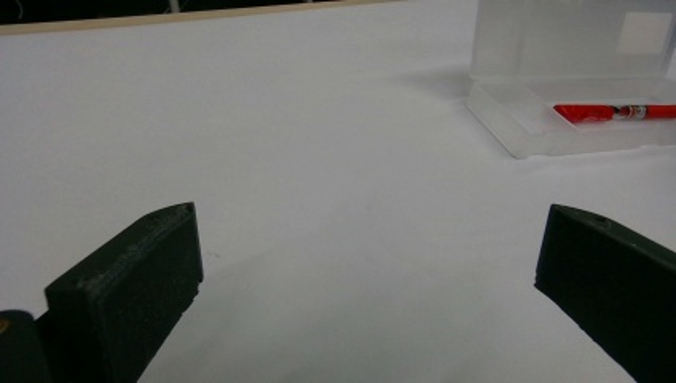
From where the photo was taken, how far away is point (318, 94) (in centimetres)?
27.1

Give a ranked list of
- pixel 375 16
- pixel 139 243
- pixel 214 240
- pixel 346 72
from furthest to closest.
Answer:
1. pixel 375 16
2. pixel 346 72
3. pixel 214 240
4. pixel 139 243

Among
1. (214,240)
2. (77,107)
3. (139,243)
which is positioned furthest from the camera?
(77,107)

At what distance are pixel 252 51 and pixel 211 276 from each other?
0.771 ft

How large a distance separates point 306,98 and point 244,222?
0.130 m

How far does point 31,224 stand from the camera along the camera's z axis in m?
0.163

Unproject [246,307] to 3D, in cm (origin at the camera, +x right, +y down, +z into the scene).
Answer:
(-3.8, 4.8, 14.3)

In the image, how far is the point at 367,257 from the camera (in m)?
0.166

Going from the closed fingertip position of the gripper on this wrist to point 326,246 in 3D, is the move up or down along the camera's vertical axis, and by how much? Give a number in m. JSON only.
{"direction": "down", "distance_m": 0.019}

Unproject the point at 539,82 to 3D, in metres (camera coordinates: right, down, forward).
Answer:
(0.170, -0.092, 0.290)

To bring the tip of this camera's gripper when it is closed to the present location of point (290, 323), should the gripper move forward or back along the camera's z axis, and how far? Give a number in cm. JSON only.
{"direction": "forward", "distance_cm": 2.7}

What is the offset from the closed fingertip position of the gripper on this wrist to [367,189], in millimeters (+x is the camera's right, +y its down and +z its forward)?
(7, -9, 87)

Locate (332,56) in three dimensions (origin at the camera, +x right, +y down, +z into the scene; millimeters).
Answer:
(-5, -127, 324)

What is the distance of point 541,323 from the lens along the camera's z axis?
149 mm

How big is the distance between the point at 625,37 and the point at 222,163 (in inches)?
13.55

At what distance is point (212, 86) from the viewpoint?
267 millimetres

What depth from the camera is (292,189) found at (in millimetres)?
195

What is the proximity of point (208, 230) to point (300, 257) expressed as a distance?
1.90 inches

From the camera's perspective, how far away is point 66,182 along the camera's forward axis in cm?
18.3

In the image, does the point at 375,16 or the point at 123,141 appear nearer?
the point at 123,141

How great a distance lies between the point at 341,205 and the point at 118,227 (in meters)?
0.111

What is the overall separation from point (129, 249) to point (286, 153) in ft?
0.519

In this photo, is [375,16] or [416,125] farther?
[375,16]

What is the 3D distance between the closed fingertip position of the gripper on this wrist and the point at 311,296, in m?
0.056

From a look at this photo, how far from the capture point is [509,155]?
23.6cm

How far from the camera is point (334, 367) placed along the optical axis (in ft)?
0.424

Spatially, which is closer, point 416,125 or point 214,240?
point 214,240
